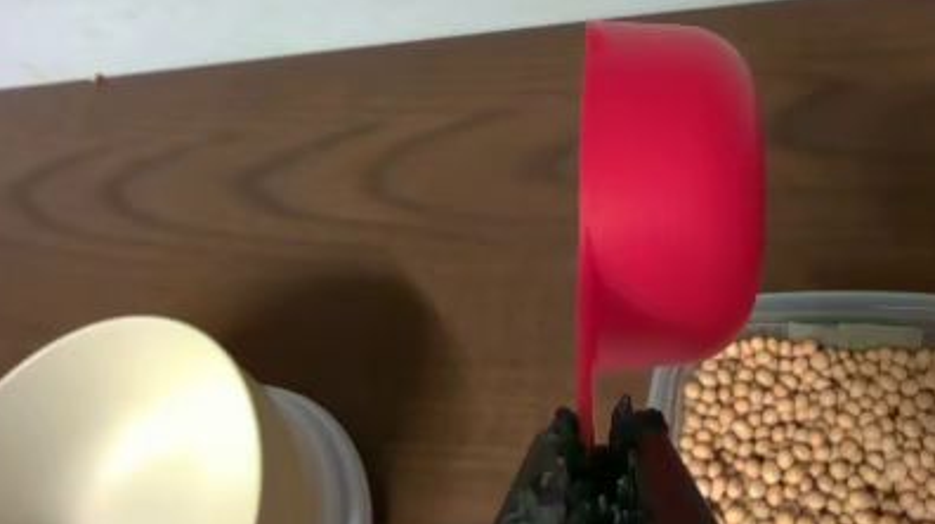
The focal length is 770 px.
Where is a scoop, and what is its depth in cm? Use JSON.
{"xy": [671, 142], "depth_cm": 9.5}
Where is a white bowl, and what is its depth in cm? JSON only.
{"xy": [138, 511], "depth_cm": 35.1}
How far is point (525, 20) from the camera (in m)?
0.48
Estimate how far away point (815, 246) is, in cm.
37.0
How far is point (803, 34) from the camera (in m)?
0.44
